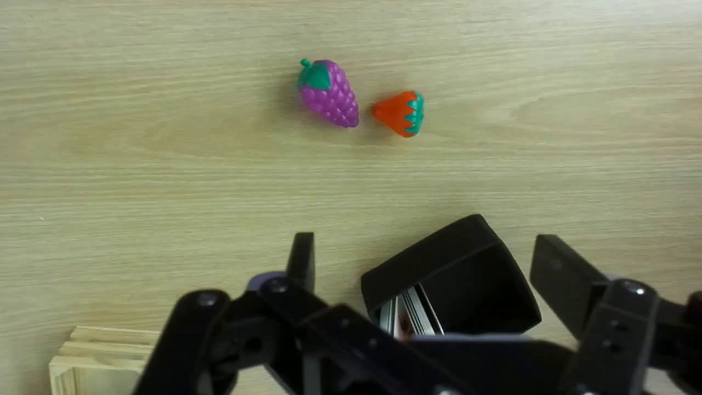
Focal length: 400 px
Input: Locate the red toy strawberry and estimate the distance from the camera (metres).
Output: (401,114), 0.386 m
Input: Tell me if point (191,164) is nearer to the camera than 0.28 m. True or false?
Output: false
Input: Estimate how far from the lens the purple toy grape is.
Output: Maybe 0.368 m.
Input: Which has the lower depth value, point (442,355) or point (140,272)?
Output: Should be point (442,355).
